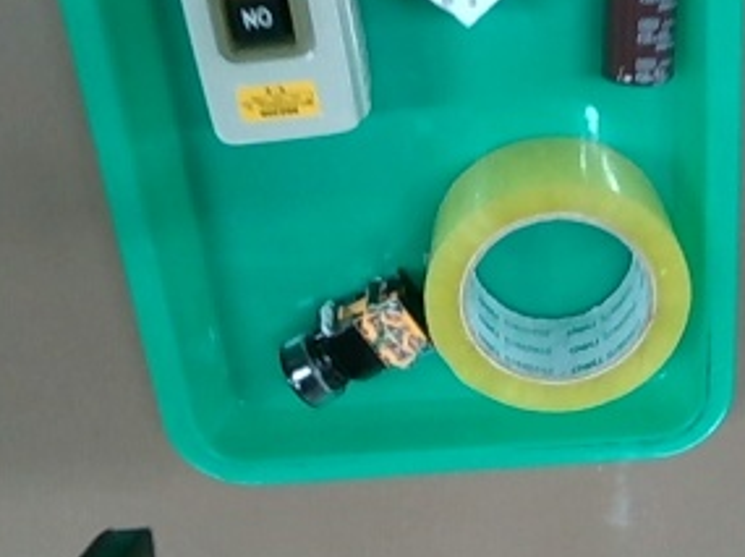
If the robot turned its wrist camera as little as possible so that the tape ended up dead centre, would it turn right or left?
right

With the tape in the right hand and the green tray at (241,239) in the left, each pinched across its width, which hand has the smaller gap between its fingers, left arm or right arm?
right arm

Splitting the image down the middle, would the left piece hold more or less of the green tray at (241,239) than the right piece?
more

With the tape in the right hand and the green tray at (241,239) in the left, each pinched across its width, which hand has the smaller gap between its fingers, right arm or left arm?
right arm

